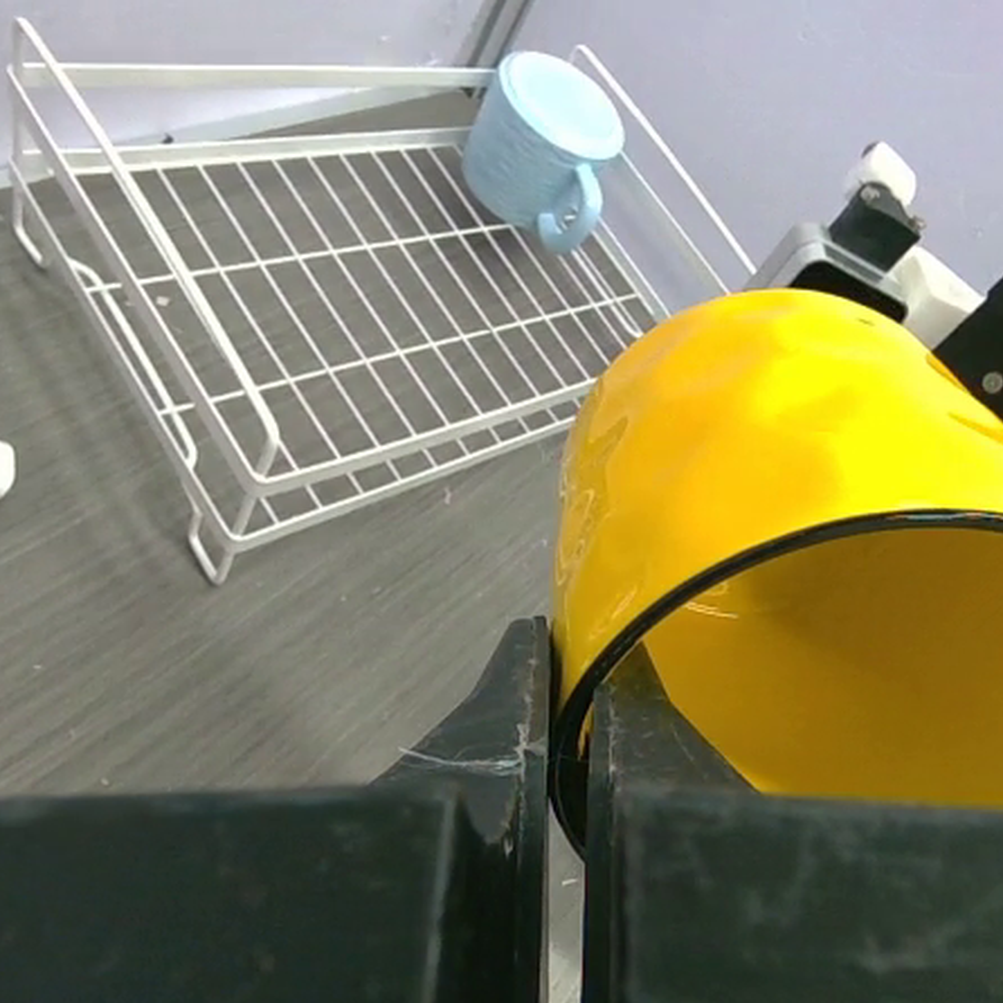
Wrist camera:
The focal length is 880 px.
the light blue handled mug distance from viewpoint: 61 centimeters
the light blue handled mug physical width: 10 centimeters
